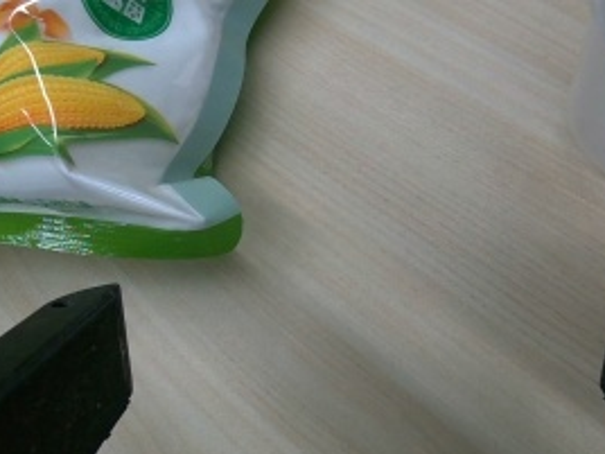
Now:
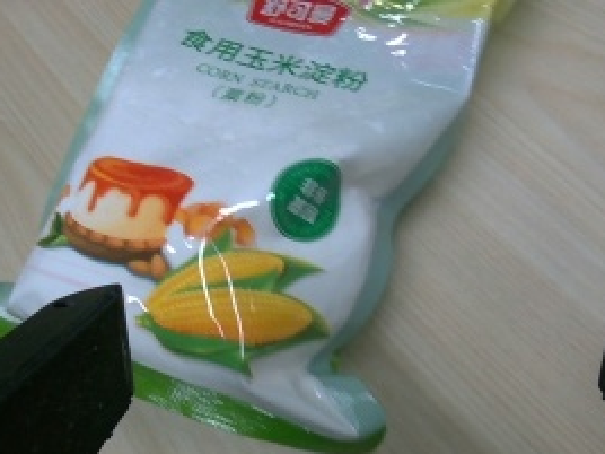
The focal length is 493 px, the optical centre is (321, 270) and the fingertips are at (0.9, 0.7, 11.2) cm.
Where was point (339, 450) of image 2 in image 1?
[198, 252]
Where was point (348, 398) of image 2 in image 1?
[199, 193]
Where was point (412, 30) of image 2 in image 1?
out of view
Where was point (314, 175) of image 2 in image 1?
out of view
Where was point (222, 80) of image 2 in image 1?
out of view
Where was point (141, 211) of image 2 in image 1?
out of view
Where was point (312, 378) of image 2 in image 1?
[164, 185]
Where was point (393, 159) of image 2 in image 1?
out of view
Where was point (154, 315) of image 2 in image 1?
out of view
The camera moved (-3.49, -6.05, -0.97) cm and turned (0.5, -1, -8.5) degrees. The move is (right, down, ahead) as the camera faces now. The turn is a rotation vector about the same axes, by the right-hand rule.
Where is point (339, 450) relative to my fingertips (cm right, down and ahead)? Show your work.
In image 1: (198, 252)
Lens distortion: small
Corrected for the turn = (198, 252) rotated by (-0.5, 1, 8.5) degrees = (211, 239)
Parallax in y = 239 - 450 = -211 px
Pixels from centre = 239 - 270 = -31 px
Depth = (focal length * move down - pixels from centre * move ahead) / parallax = (493 * (-6.05) - (-31) * (-0.97)) / (-211) = (-2982.65 - 30.07) / (-211) = -3012.72 / (-211) = 14.3 cm
Right of the camera = (x - centre x) * depth / focal length = (339 - 321) * 14.3 / 493 = 0.5 cm
Down from the camera = (y - centre y) * depth / focal length = (450 - 270) * 14.3 / 493 = 5.2 cm
Offset = (right, down, depth) - fingertips = (0.5, 5.2, 14.3) - (0.9, 0.7, 11.2) = (-0.4, 4.5, 3.1) cm
Would closing now pinch that exact spot? no
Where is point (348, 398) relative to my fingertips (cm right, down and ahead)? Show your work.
In image 1: (199, 193)
Lens distortion: small
Corrected for the turn = (199, 193) rotated by (-0.5, 1, 8.5) degrees = (221, 181)
Parallax in y = 181 - 398 = -217 px
Pixels from centre = 181 - 270 = -89 px
Depth = (focal length * move down - pixels from centre * move ahead) / parallax = (493 * (-6.05) - (-89) * (-0.97)) / (-217) = (-2982.65 - 86.33) / (-217) = -3068.98 / (-217) = 14.1 cm
Right of the camera = (x - centre x) * depth / focal length = (348 - 321) * 14.1 / 493 = 0.8 cm
Down from the camera = (y - centre y) * depth / focal length = (398 - 270) * 14.1 / 493 = 3.7 cm
Offset = (right, down, depth) - fingertips = (0.8, 3.7, 14.1) - (0.9, 0.7, 11.2) = (-0.1, 3.0, 2.9) cm
Would closing now pinch that exact spot? no
